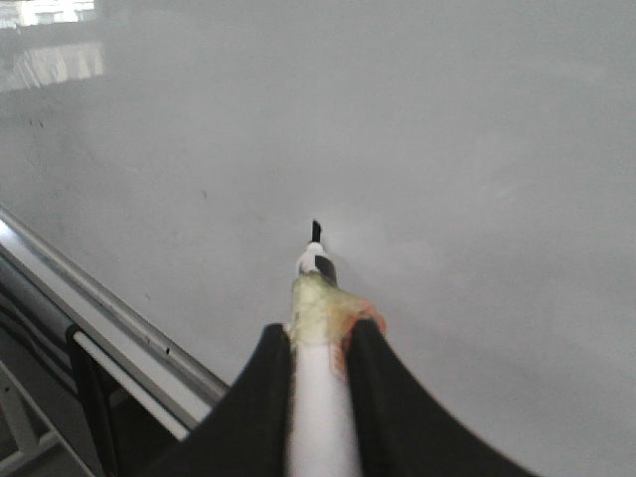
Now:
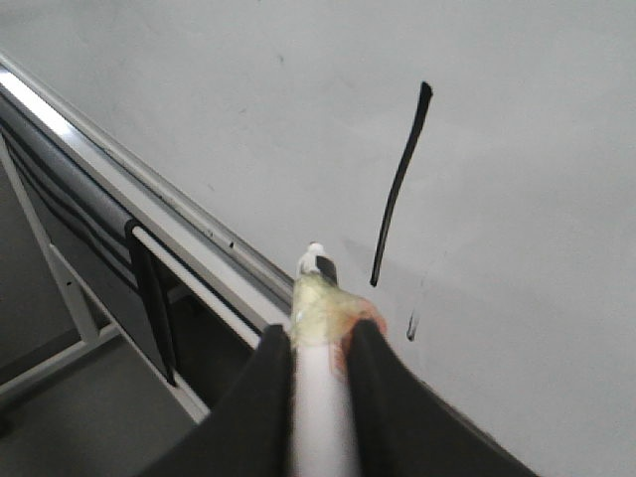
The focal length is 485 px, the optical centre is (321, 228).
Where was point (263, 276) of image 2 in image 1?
[197, 380]
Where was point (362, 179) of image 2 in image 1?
[273, 294]
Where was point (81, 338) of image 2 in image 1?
[19, 448]
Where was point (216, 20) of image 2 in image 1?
[149, 161]
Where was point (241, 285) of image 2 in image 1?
[178, 388]
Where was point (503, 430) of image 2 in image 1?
out of view
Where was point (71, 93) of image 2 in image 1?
[18, 208]
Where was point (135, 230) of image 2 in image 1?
[76, 335]
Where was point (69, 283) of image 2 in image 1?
[7, 389]
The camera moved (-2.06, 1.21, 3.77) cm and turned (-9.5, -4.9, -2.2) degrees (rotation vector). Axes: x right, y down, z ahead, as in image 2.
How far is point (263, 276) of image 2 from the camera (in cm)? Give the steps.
Match in image 1: (197, 380)
Lens distortion: small
Corrected for the turn = (197, 380) rotated by (9.5, 4.9, 2.2) degrees = (240, 290)
Shift in x = 240 - 263 = -23 px
Pixels from centre = 240 - 321 = -81 px
Depth = (focal length · move right - pixels from centre · move ahead) / shift = (485 · (-2.06) - (-81) · 3.77) / (-23) = (-999.1 - (-305.37)) / (-23) = -693.73 / (-23) = 30.2 cm
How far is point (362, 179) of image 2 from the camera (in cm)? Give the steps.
Match in image 1: (273, 294)
Lens distortion: small
Corrected for the turn = (273, 294) rotated by (9.5, 4.9, 2.2) degrees = (314, 212)
Shift in x = 314 - 362 = -48 px
Pixels from centre = 314 - 321 = -7 px
Depth = (focal length · move right - pixels from centre · move ahead) / shift = (485 · (-2.06) - (-7) · 3.77) / (-48) = (-999.1 - (-26.39)) / (-48) = -972.71 / (-48) = 20.3 cm
